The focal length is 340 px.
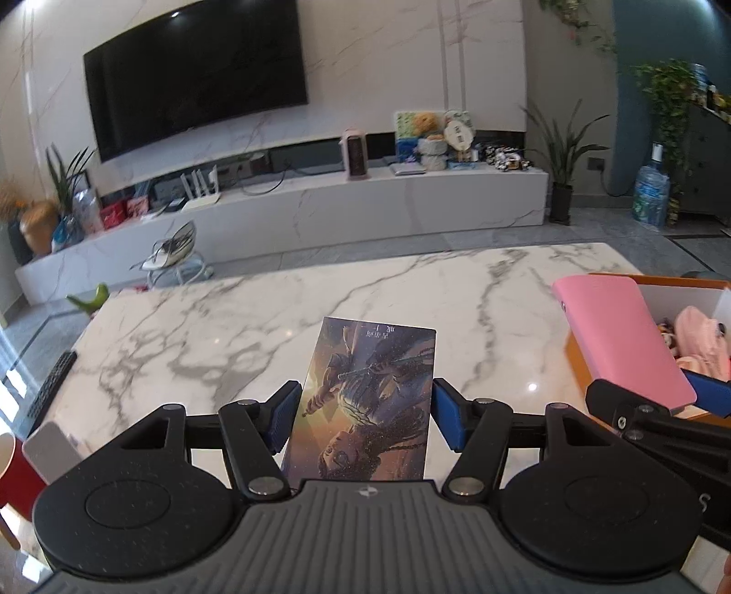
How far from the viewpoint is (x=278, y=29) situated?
113.8 centimetres

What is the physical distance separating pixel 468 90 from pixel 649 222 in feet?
4.829

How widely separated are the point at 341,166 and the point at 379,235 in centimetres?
43.7

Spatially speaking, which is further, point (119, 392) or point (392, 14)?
point (392, 14)

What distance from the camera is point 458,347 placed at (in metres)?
0.424

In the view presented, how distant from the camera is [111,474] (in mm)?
51

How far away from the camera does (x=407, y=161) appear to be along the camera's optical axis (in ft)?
5.439

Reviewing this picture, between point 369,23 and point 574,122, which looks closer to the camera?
point 369,23

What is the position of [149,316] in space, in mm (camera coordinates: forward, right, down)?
(547, -410, 20)

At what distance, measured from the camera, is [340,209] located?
1.534m

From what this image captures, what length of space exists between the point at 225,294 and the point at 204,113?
128.4 cm

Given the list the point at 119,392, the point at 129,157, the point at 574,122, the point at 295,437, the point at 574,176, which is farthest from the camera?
the point at 574,176

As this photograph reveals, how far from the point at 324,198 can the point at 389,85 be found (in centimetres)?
68.1

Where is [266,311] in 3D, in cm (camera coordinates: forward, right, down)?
(52.4, -16.1, 0.9)

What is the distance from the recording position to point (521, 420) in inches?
3.67

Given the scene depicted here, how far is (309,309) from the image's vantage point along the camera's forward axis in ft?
1.707

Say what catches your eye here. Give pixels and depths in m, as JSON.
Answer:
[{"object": "bench", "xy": [456, 291], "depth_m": 0.525}, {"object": "illustrated box", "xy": [365, 401], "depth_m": 0.132}, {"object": "television", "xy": [196, 78], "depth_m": 1.208}]

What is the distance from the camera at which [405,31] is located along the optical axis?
1.281 metres
